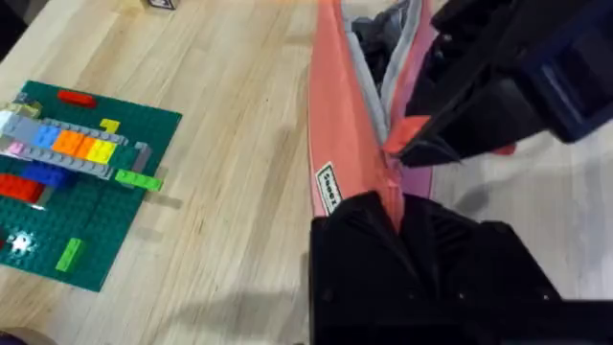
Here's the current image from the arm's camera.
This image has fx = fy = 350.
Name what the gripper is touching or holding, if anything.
a pinkish-orange fabric pouch
For this image, determine the depth of the spot located at 404,132. In millimetres, please. Roughly is fine. Tell me briefly.
186 millimeters.
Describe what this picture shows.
A black robotic gripper is at an open pinkish-orange pouch on a light wooden surface, with a green baseplate of colorful toy bricks to the left.
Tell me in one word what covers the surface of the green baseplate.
studs
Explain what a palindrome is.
A palindrome is a word or phrase that reads the same forwards and backwards.
